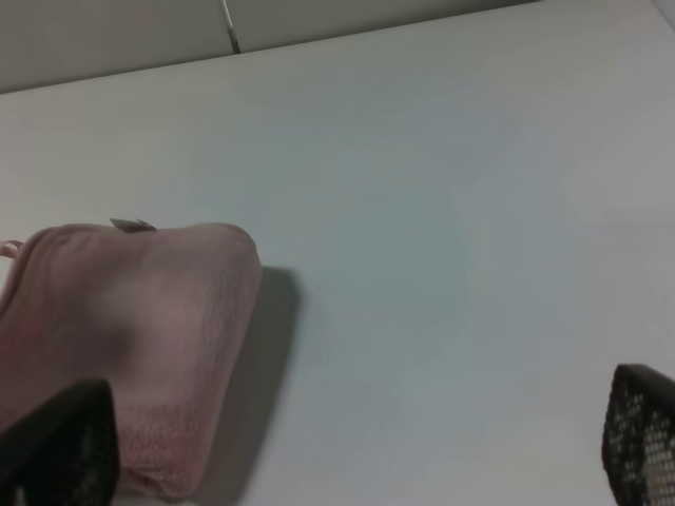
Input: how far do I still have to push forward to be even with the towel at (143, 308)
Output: 24.9 cm
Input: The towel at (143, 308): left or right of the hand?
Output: Left
